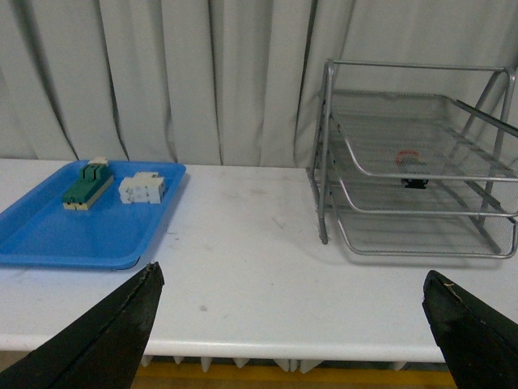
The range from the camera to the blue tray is 53.4 cm.
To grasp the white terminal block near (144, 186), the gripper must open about 8.6 cm.
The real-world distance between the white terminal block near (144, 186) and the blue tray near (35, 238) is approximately 19.7 cm.
